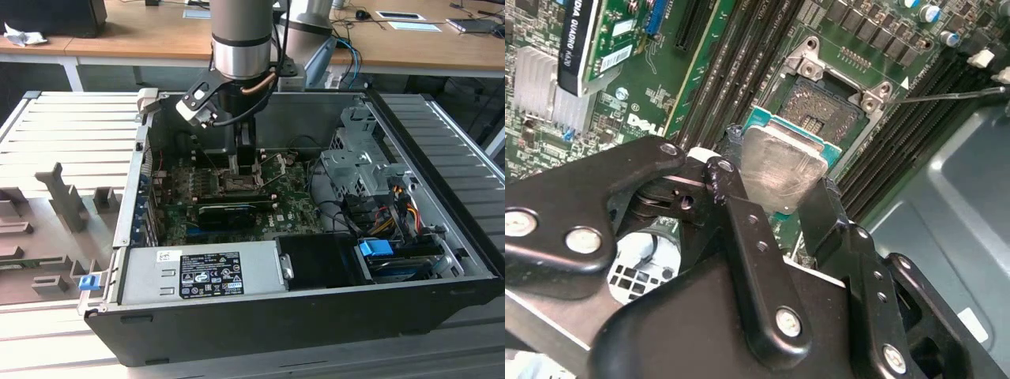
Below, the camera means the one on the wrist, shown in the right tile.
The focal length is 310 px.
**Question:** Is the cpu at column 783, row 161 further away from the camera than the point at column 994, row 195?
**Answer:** no

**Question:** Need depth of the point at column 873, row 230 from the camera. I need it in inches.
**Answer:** 10

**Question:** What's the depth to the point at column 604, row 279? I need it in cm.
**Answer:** 6

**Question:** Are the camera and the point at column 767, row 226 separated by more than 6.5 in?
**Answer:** no

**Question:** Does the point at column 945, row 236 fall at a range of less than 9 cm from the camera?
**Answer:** no

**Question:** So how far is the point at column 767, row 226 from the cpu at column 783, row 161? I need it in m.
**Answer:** 0.06

